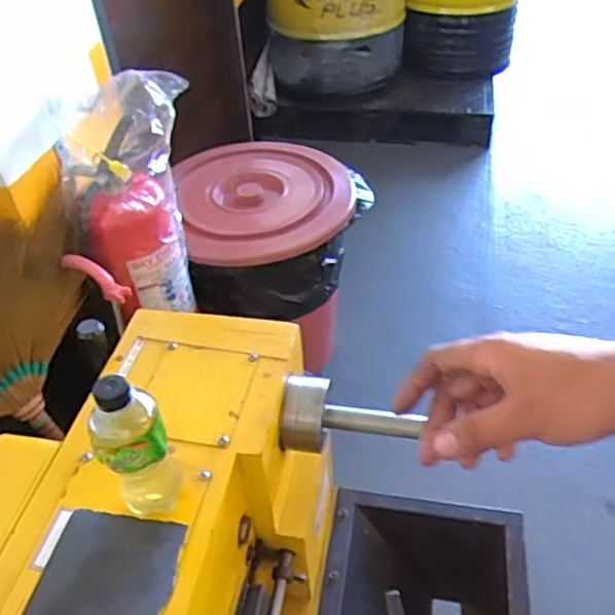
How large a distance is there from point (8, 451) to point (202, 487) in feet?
0.748

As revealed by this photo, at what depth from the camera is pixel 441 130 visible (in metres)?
2.536

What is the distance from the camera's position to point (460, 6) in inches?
100.37

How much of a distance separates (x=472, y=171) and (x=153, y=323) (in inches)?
73.91

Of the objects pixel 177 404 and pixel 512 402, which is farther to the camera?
pixel 177 404

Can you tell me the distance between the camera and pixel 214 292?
1322mm

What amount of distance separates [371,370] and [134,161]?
2.970 ft

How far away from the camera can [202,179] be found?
57.55 inches

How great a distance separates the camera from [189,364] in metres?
0.730

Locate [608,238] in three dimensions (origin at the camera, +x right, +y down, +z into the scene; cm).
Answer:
(98.3, -22.7, 198.7)

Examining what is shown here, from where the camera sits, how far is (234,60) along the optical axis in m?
2.280

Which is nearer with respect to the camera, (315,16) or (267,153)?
(267,153)

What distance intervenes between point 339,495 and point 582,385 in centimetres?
70.1

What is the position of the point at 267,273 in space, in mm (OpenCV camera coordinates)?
(-83, -72, 1278)

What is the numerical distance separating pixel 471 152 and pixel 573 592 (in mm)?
1743

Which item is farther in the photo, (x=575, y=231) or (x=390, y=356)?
(x=575, y=231)

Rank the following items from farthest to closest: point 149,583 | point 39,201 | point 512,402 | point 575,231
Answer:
point 575,231 > point 39,201 > point 149,583 > point 512,402

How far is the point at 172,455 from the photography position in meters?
0.627

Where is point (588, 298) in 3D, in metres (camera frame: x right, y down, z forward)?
(0.831, -0.026, 1.795)

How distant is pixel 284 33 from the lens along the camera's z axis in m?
2.633

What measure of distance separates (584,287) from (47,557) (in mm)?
1689

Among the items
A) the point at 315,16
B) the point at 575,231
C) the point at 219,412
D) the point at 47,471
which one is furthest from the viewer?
the point at 315,16

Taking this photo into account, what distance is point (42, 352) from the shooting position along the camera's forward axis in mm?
1040
